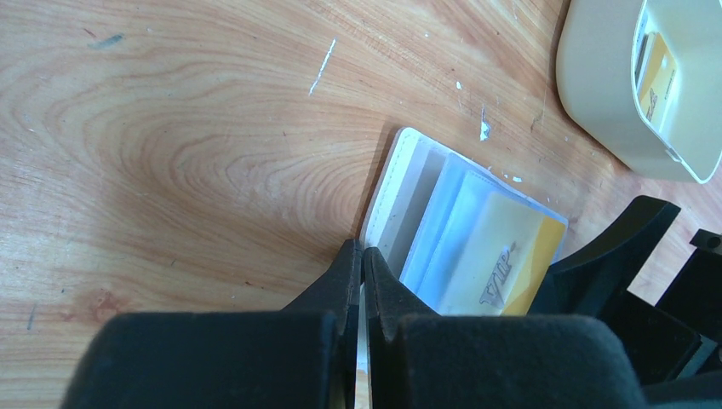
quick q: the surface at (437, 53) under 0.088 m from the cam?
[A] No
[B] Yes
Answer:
A
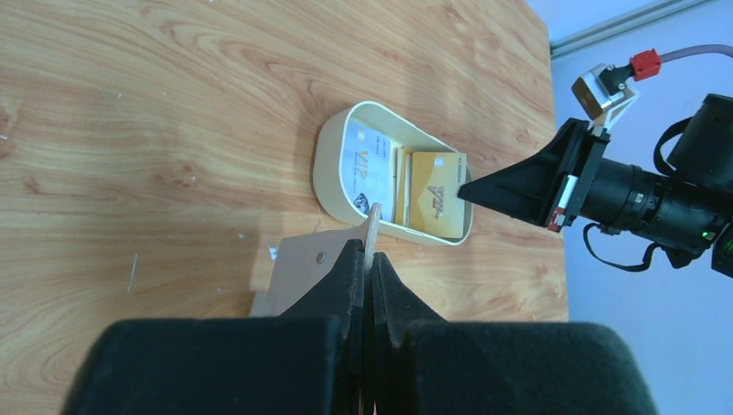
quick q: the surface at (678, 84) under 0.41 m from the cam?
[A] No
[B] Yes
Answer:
A
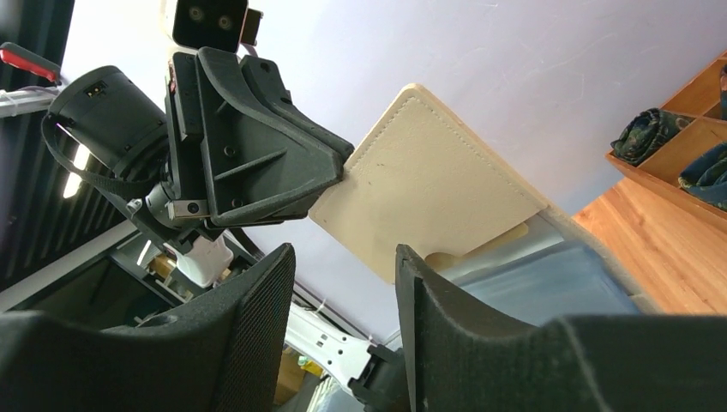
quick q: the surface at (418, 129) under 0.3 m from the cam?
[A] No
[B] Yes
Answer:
B
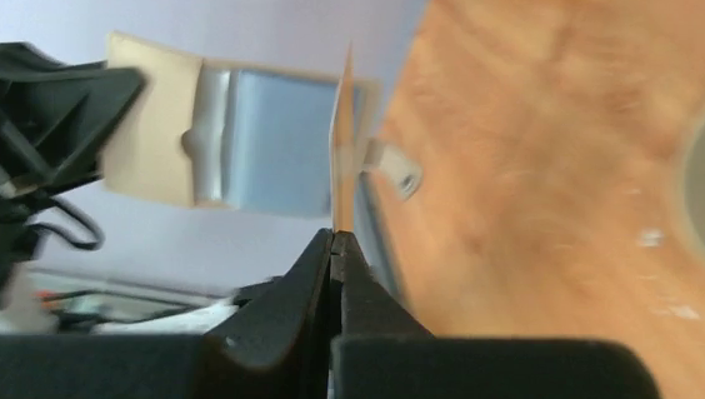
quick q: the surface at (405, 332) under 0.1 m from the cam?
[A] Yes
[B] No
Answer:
A
